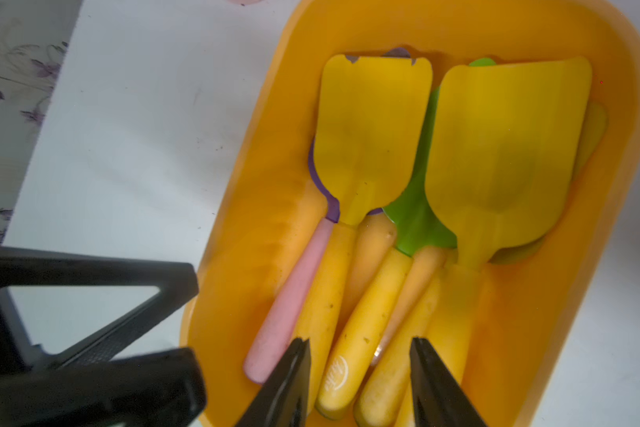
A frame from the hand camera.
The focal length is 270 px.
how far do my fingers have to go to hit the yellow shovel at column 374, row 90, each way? right 1.2 centimetres / up 7.3 centimetres / forward 10.9 centimetres
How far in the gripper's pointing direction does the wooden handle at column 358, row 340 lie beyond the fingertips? 4.6 centimetres
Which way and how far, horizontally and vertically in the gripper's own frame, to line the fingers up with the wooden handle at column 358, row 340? right 0.3 centimetres / down 5.2 centimetres
